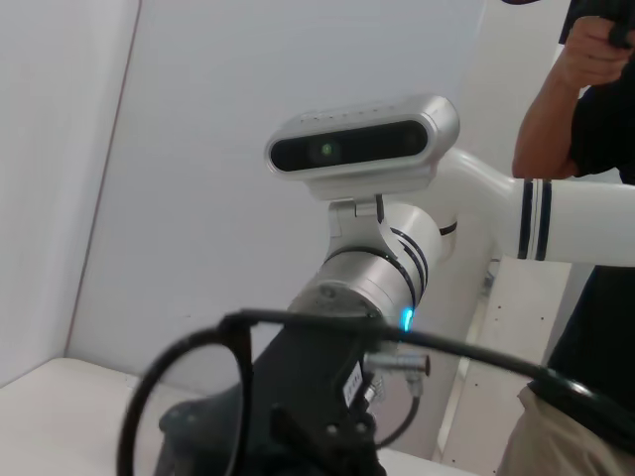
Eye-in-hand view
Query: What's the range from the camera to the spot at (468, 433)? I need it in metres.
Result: Approx. 1.67m.
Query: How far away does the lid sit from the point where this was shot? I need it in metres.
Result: Not in this picture.
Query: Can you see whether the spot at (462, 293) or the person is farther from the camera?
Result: The spot at (462, 293).
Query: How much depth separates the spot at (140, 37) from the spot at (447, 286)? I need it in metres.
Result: Approx. 0.93m.
